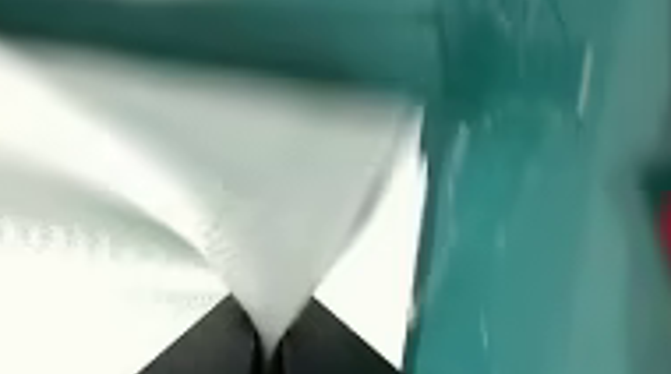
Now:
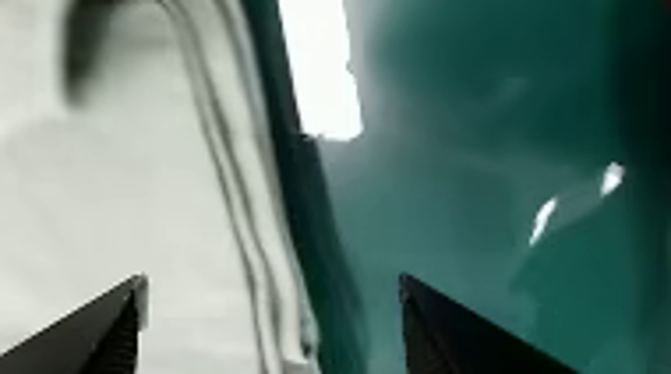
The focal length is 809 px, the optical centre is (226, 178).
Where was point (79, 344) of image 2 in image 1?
on the gripper
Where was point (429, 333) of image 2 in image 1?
on the gripper
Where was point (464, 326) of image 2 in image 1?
on the gripper
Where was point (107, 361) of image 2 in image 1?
on the gripper
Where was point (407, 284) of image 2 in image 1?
on the gripper
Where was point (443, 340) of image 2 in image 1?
on the gripper
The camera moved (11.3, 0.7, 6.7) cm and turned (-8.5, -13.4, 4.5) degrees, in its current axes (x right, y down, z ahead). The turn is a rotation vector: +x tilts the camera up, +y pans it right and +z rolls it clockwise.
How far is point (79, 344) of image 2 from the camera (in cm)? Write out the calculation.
Same point in image 1: it moves with the camera, so can't triangulate
Estimated depth ≈ 13.3 cm
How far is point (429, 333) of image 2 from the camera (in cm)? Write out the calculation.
Same point in image 1: it moves with the camera, so can't triangulate
Estimated depth ≈ 14.0 cm
